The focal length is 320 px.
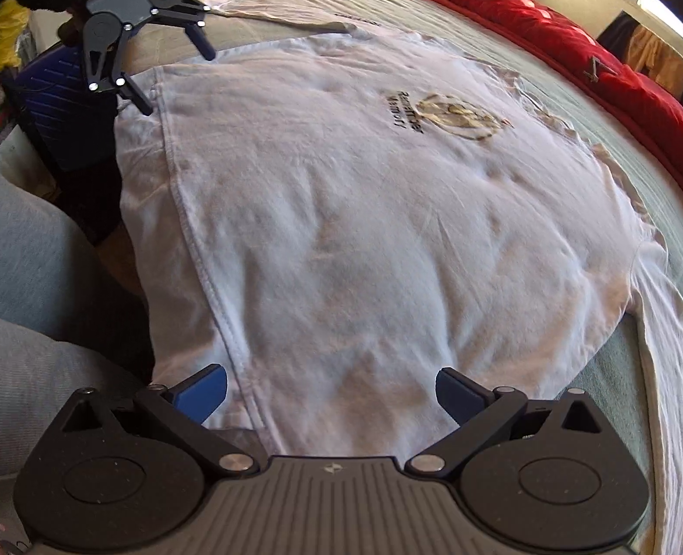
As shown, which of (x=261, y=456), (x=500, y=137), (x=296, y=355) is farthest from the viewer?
(x=500, y=137)

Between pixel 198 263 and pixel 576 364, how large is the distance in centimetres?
25.3

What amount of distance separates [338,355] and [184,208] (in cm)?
14.2

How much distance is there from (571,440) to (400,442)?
10.6 cm

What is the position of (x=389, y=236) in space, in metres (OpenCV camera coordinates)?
(0.030, -0.026, 0.201)

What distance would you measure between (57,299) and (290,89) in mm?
308

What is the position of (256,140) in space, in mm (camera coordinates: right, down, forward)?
(-67, -111, 237)

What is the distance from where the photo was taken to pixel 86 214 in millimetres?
811

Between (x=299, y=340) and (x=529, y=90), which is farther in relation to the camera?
(x=529, y=90)

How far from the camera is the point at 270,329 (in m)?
0.169

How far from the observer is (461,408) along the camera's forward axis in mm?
105

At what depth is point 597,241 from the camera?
0.728 ft

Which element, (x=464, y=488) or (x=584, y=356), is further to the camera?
(x=584, y=356)

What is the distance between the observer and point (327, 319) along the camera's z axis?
0.174 m

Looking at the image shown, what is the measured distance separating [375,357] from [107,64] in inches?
12.70

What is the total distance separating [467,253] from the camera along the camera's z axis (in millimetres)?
201

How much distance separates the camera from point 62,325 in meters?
0.229

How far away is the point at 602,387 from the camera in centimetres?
16.7

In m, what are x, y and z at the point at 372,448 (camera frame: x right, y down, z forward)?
(0.016, 0.084, 0.143)

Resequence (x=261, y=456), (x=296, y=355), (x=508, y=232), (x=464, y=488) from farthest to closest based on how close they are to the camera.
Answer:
(x=508, y=232) → (x=296, y=355) → (x=261, y=456) → (x=464, y=488)

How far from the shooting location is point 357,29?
0.371 metres

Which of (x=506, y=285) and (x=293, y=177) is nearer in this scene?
(x=506, y=285)

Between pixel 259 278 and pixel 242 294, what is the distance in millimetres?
13
